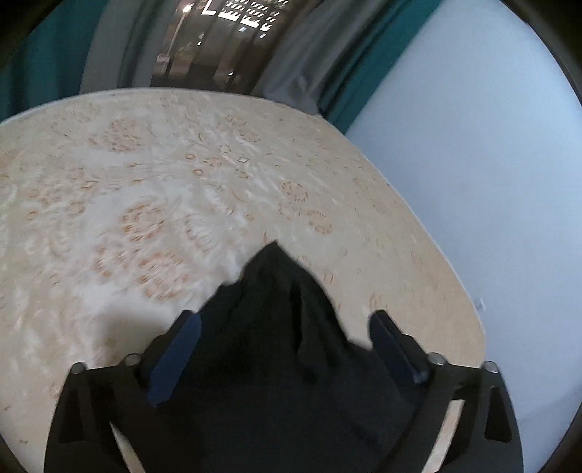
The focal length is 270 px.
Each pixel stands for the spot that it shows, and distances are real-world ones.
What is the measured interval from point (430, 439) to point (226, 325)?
0.17m

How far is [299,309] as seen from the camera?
0.756 ft

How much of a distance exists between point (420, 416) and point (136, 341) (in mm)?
213

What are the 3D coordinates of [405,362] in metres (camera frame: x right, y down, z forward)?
(0.034, 0.035, 0.071)

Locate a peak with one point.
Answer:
[273,277]

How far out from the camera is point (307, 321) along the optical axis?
0.731ft

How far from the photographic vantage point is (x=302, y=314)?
0.23 m

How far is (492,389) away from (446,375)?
0.02 metres

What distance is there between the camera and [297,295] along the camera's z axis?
24.0 centimetres

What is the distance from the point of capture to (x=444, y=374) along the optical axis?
0.06 meters

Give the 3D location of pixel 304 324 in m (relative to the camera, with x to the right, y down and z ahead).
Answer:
(0.009, 0.066, 0.220)

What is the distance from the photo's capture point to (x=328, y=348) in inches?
8.40

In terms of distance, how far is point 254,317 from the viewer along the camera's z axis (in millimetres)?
203

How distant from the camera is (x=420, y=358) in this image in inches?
2.79
